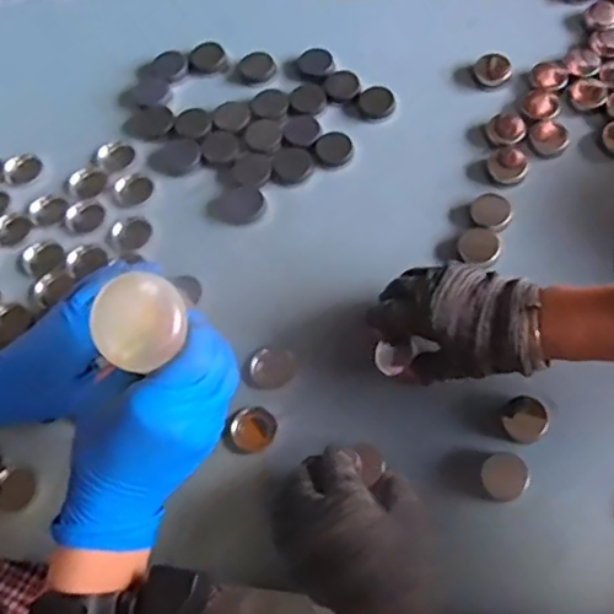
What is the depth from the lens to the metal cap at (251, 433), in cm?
52.5
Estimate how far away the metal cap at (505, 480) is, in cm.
50.9
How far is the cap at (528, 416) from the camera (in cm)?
52.2
